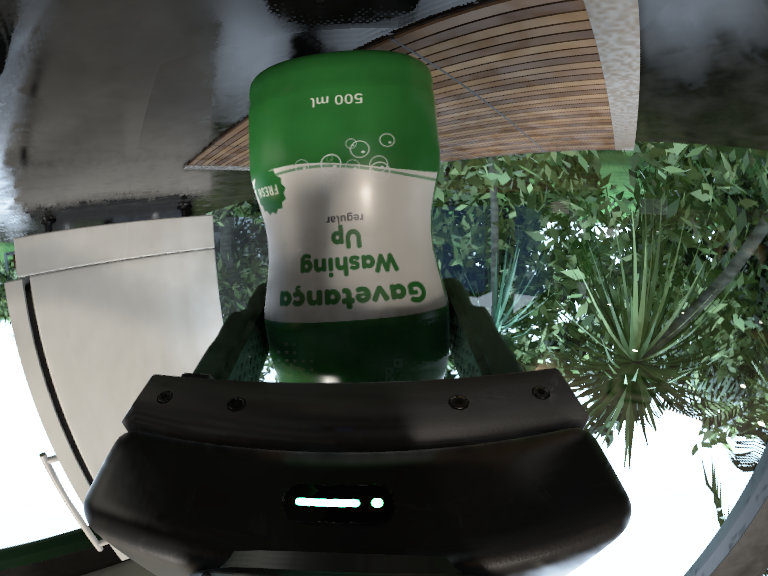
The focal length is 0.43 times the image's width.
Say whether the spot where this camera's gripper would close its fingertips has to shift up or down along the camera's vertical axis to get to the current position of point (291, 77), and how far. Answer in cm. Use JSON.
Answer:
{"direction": "up", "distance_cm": 8.1}

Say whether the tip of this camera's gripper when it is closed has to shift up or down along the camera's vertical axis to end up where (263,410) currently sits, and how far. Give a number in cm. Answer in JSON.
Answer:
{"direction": "down", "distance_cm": 2.2}

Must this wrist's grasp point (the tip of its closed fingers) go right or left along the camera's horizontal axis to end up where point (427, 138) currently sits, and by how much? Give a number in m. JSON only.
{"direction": "right", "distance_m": 0.028}

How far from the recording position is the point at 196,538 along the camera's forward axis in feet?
0.122

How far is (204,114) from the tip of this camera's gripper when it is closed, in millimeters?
172

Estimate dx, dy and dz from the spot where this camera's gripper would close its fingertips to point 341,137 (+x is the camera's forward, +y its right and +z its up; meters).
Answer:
(-0.059, -0.002, 0.056)

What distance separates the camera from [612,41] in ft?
0.306

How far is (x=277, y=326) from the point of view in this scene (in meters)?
0.120

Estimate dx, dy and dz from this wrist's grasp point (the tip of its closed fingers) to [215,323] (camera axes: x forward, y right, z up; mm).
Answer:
(572, -399, -82)

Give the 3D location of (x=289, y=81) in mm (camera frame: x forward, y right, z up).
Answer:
(101, -34, 75)

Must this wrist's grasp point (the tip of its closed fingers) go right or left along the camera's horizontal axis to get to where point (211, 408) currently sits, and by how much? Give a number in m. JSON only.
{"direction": "left", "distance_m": 0.027}

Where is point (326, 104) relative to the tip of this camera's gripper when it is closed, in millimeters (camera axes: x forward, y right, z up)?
(-62, -7, 68)

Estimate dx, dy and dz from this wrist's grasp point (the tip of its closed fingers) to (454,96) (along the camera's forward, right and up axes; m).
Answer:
(0.026, 0.059, 0.131)

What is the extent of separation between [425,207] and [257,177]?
6.4cm

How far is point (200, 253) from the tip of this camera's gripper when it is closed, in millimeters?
678

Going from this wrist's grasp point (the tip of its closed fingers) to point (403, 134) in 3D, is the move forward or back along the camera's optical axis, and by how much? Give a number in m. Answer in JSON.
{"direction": "back", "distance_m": 0.056}

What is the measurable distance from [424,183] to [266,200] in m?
0.058

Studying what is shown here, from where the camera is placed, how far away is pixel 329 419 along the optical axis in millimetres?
65

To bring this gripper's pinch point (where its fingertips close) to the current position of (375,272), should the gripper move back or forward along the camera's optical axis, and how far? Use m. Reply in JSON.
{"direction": "back", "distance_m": 0.048}

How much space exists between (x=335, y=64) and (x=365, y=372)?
11.3 centimetres
